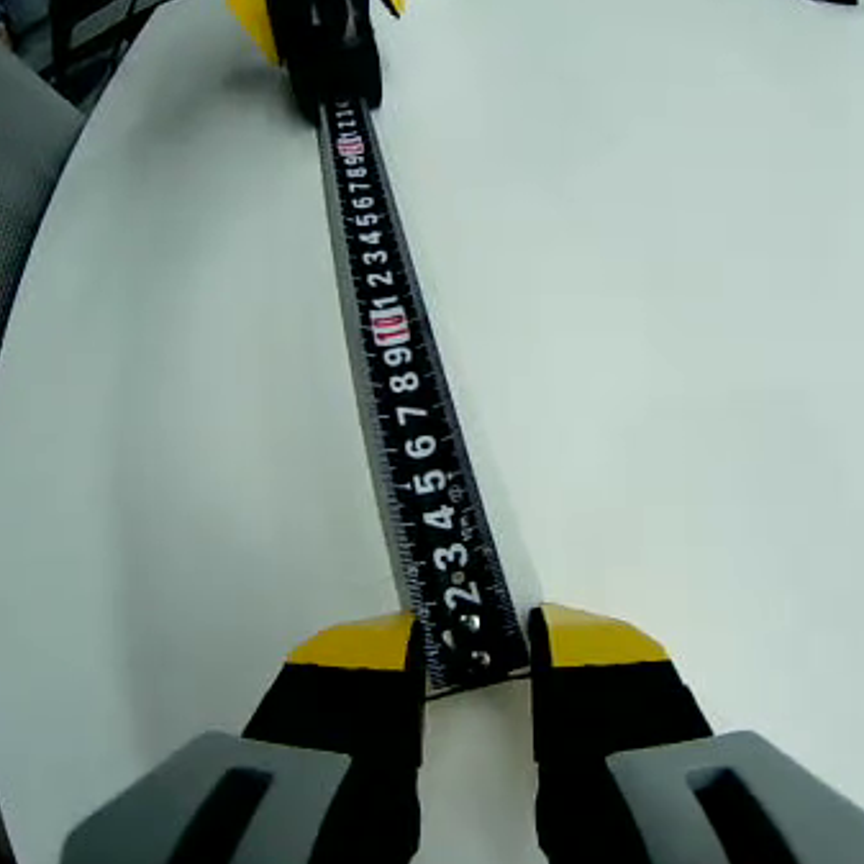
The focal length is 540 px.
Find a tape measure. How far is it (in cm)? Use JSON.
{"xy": [437, 534], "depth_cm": 13.1}
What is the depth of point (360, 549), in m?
0.139
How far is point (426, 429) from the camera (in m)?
0.146
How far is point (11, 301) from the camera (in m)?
0.232
